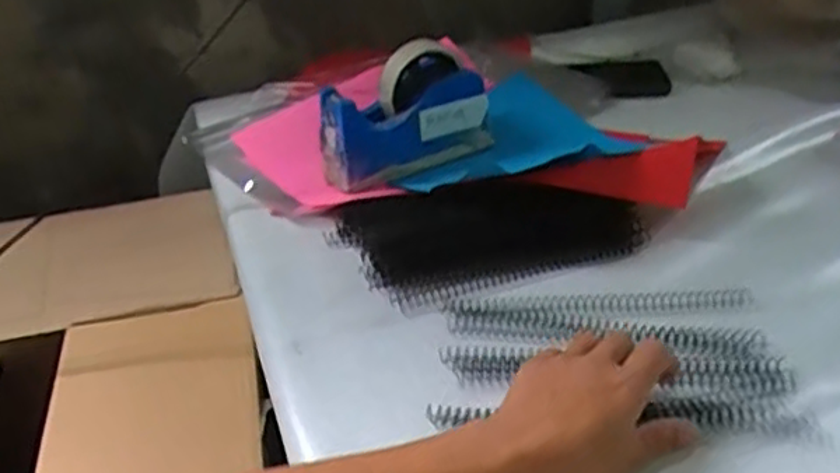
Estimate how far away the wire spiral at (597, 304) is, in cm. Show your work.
Edge pixels: (441, 309), (752, 300)
True span ≈ 22.5 cm
Span in the image = sqrt((752 - 441)^2 + (309 - 300)^2) = 311 px
Focal length ≈ 790 px
Depth = focal length * true span / span in the image = 790 * 22.5 / 311 = 57.2 cm
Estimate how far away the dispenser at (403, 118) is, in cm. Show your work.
Edge pixels: (320, 142), (484, 84)
True span ≈ 16.6 cm
Span in the image = sqrt((484 - 320)^2 + (142 - 84)^2) = 174 px
Depth = focal length * true span / span in the image = 790 * 16.6 / 174 = 75.4 cm
